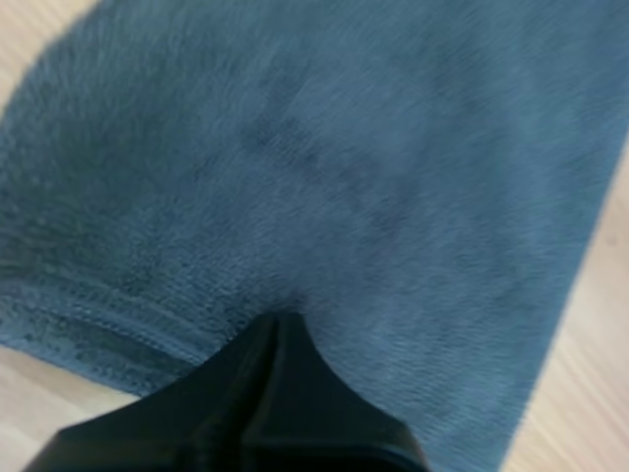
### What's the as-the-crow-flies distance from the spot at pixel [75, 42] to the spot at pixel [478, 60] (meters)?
Best guess: 0.129 m.

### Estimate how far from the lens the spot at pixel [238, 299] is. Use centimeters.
Roughly 12.2 cm from the viewpoint.

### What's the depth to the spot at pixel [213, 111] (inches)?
4.5 in or so.

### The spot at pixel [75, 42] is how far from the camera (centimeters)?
Roughly 10.5 cm from the viewpoint.

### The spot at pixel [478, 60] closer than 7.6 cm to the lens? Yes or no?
no

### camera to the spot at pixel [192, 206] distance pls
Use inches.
Estimated at 4.8 in.

